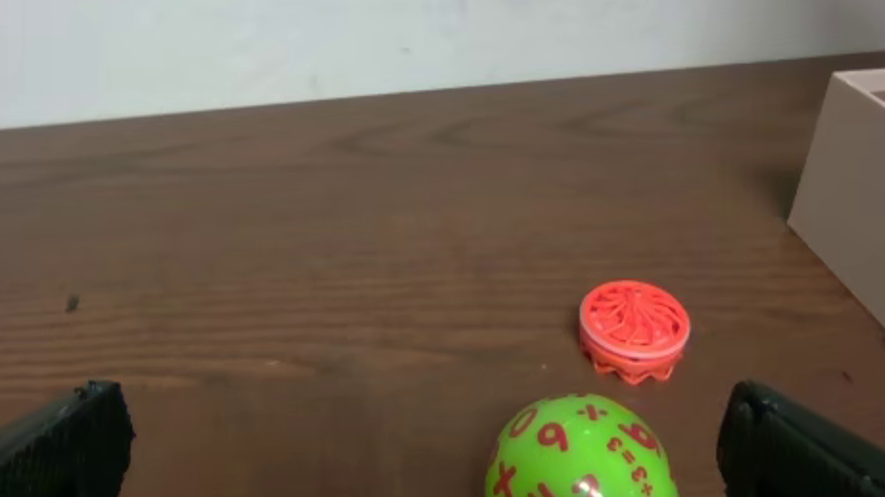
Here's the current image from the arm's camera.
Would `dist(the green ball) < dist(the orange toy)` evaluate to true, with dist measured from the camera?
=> yes
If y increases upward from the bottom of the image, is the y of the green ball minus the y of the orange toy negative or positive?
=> negative
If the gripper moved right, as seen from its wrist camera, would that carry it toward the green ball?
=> yes
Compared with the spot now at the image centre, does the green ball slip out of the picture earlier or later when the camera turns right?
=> later
